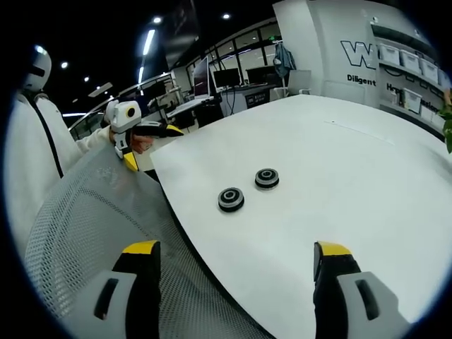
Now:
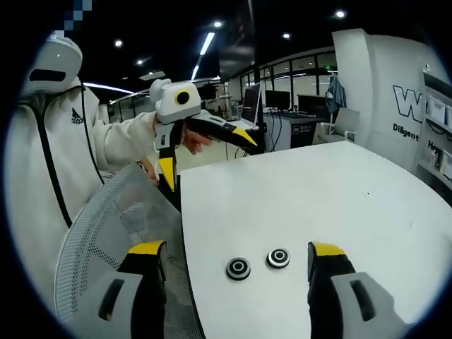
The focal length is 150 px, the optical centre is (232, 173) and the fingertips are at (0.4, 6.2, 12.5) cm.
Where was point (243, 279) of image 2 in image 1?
[237, 209]
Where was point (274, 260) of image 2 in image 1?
[262, 179]
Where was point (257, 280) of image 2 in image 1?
[251, 206]
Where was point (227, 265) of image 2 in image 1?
[218, 198]
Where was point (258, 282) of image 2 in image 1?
[253, 207]
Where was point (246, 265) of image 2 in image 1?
[238, 192]
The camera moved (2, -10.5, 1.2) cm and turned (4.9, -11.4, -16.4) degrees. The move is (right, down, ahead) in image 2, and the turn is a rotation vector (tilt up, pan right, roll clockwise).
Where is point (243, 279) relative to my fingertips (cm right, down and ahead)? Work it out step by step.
Same point in image 1: (237, 209)
Lens distortion: too large to triangulate
Estimated depth ≈ 21.7 cm
Right of the camera ≈ 2.0 cm
Down from the camera ≈ 19.0 cm
Offset = (right, down, depth) − fingertips = (2.0, 19.0, 21.7) − (0.4, 6.2, 12.5) = (1.6, 12.8, 9.2) cm
If I closed now, would that point be between the fingertips? no
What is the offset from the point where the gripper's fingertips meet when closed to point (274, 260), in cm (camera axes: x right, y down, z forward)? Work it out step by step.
Same point in image 1: (262, 179)
Lens distortion: too large to triangulate
Estimated depth ≈ 23.2 cm
Right of the camera ≈ 7.7 cm
Down from the camera ≈ 15.9 cm
Offset = (right, down, depth) − fingertips = (7.7, 15.9, 23.2) − (0.4, 6.2, 12.5) = (7.3, 9.7, 10.7) cm
If I closed now, would that point be between the fingertips? no
